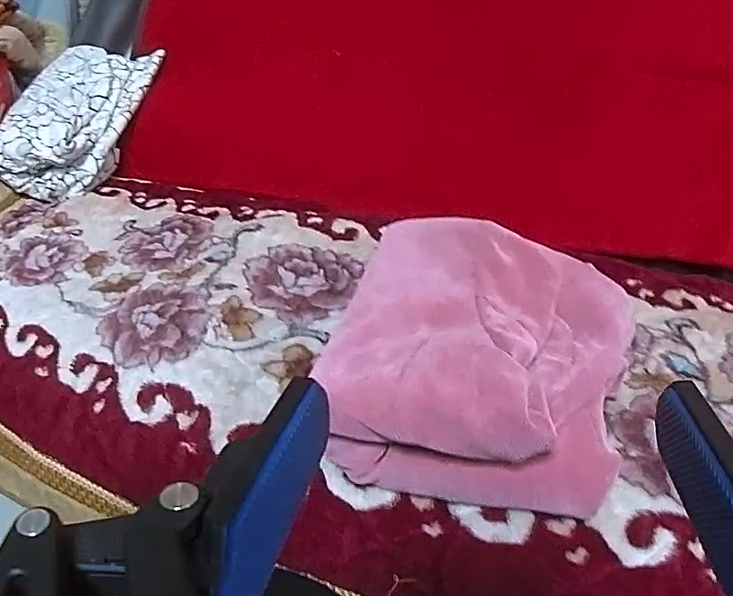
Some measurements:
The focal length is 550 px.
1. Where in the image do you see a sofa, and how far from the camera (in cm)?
(28, 320), 55.8cm
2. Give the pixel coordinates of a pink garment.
(477, 356)
